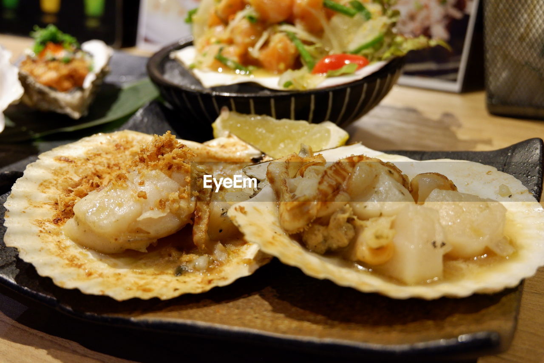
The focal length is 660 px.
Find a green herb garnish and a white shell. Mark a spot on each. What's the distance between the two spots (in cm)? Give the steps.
Green herb garnish: at (52, 38), depth ≈ 46.1 cm
White shell: at (263, 81), depth ≈ 37.2 cm
Difference in the image plane ≈ 15.6 cm
Depth difference = 46.1 − 37.2 = 8.9 cm
Distance = √(difference in the image plane² + depth difference²) = √(15.6² + 8.9²) = 18.0 cm
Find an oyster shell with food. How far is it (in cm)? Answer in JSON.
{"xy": [62, 72], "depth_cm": 43.2}
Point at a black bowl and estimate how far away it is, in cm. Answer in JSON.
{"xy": [265, 99], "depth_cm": 35.6}
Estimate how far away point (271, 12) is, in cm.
39.2
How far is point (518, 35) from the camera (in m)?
0.425
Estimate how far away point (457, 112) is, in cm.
45.9
